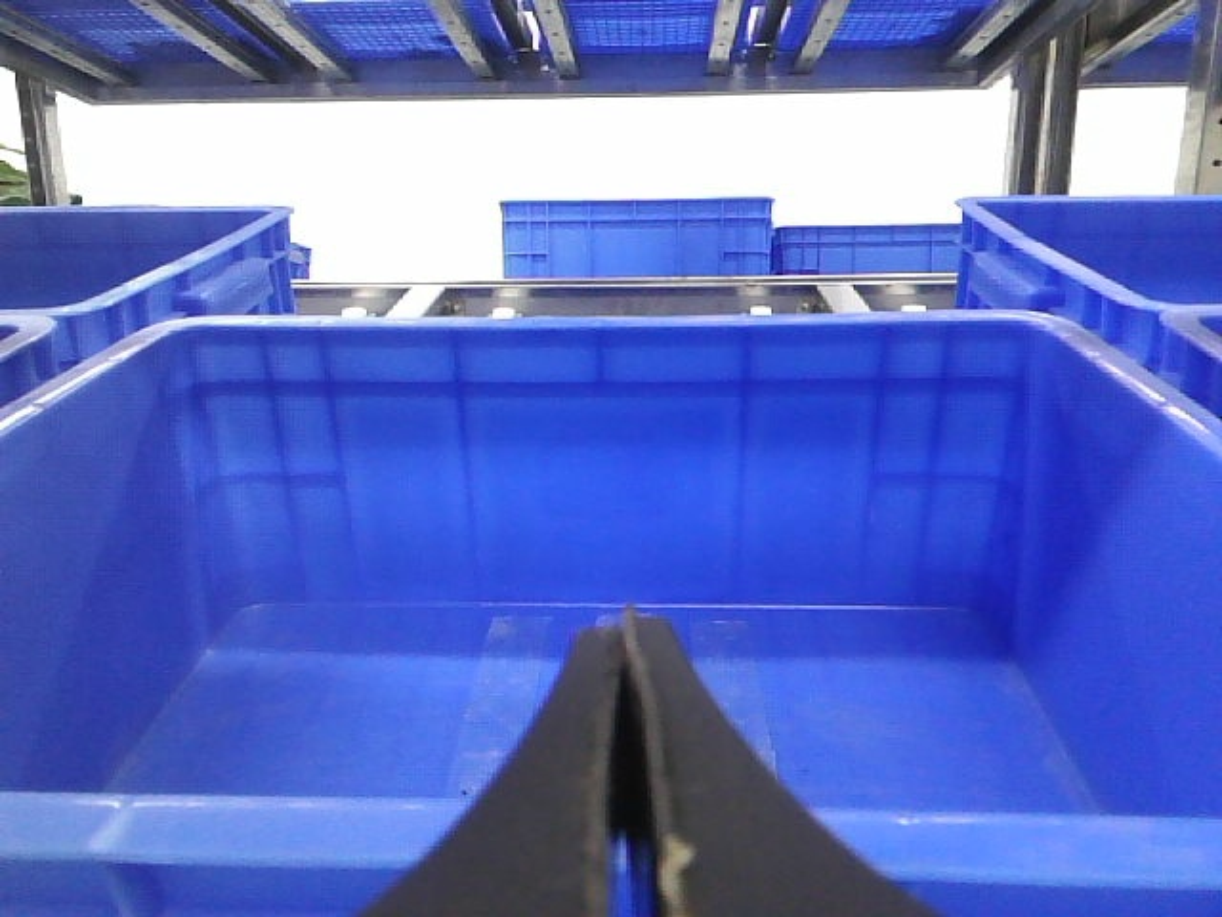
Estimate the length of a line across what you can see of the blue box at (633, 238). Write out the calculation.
Actual size ≈ 42.0 cm
Opposite edges: (505, 239), (770, 237)
Size in the image = √((770 - 505)² + (239 - 237)²) = 265 px
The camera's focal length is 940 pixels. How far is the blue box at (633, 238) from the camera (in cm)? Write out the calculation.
Distance = focal length · actual size / size in the image = 940 · 42.0 / 265 = 149.0 cm
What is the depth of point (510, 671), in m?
0.46
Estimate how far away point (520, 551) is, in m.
0.50
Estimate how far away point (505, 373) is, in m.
0.46
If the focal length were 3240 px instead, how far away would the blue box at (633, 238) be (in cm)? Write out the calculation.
Distance = focal length · actual size / size in the image = 3240 · 42.0 / 265 = 513.5 cm
